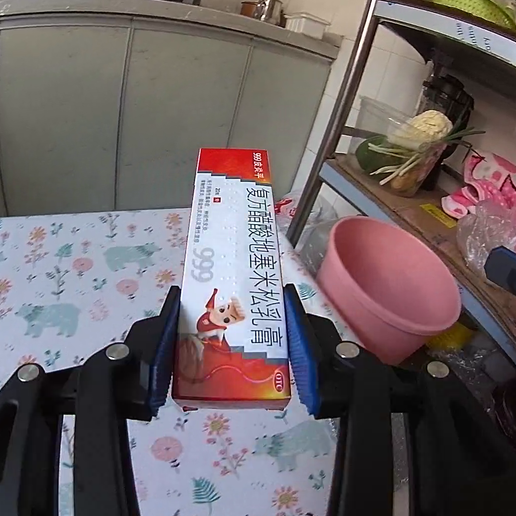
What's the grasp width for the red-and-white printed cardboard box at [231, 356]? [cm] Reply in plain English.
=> 3.9 cm or so.
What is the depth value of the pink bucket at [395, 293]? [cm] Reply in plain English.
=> 48.0 cm from the camera.
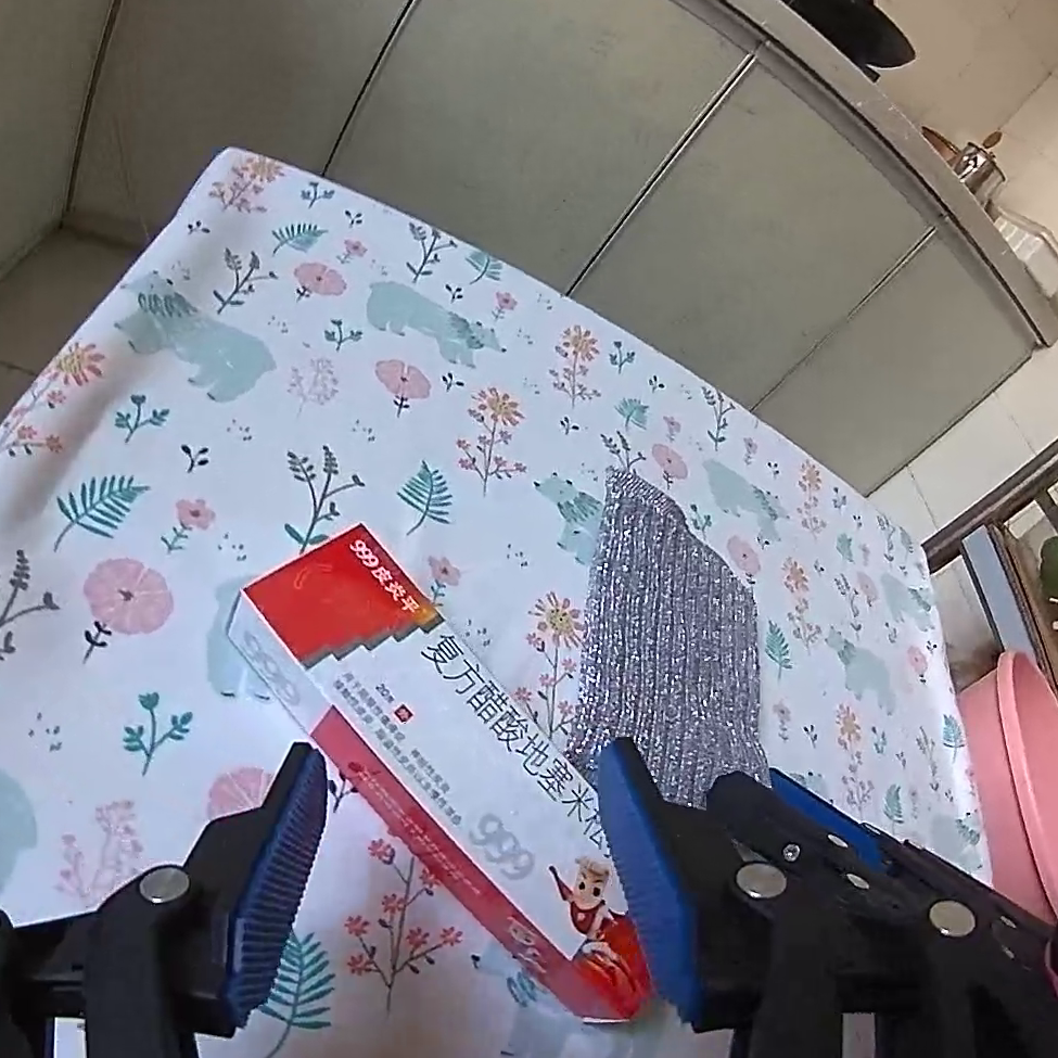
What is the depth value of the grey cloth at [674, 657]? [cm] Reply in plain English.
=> 23.2 cm from the camera.
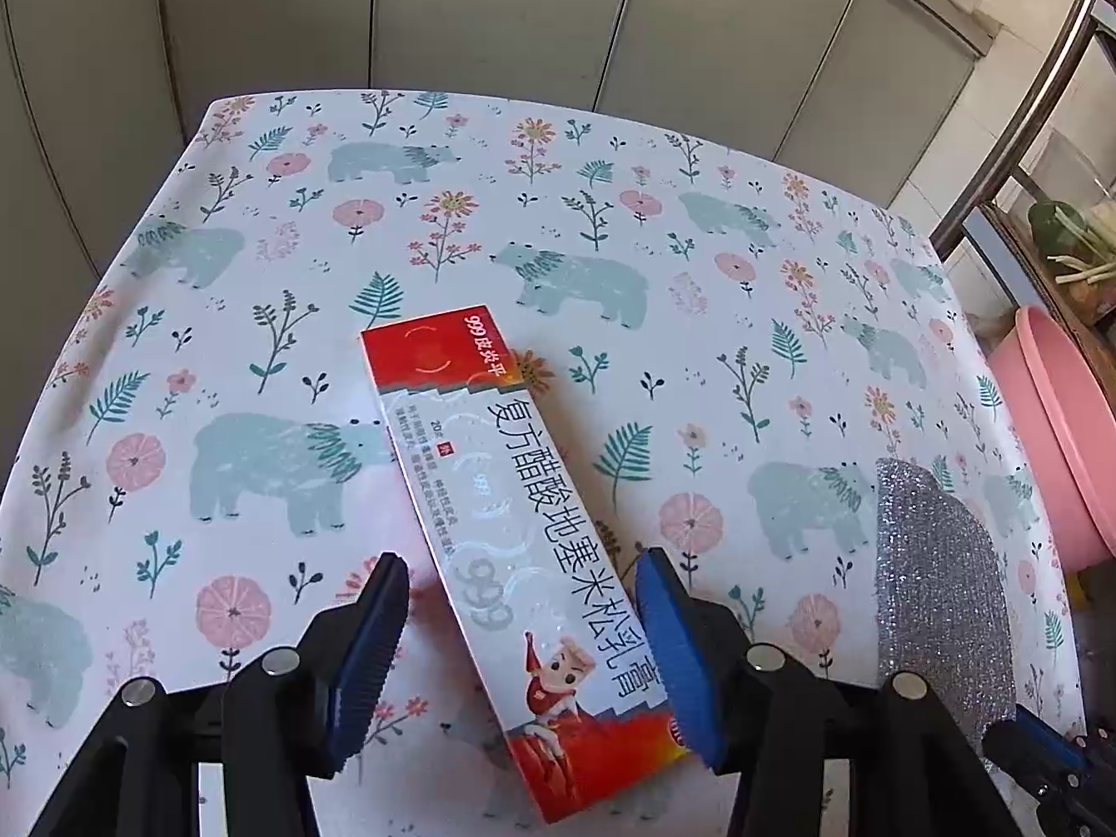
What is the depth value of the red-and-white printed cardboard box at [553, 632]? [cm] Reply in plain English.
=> 10.7 cm from the camera.
